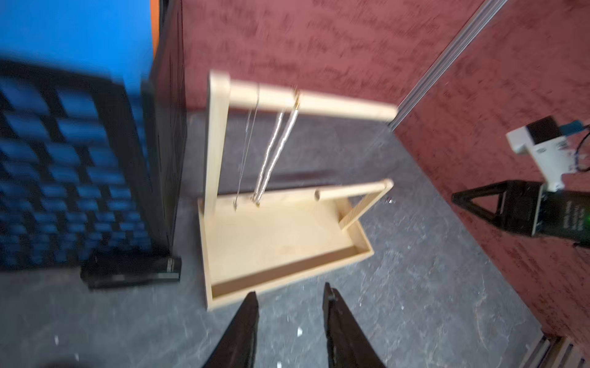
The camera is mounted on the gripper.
Order pixel [536, 159] and pixel [403, 270] by distance to the camera: which is closest?
pixel [536, 159]
Order pixel [360, 337] and pixel [153, 260] by distance to the camera: which is closest?
pixel [360, 337]
Order pixel [495, 162] and pixel [322, 288] by distance to the camera: which is closest?
pixel [322, 288]
Compute the depth of pixel [438, 285] in camera coordinates.
463 mm
What's the straight distance from pixel [438, 285] over to pixel [322, 288]?
292 mm
what's the real distance pixel [360, 337] to pixel [536, 159]
377 mm
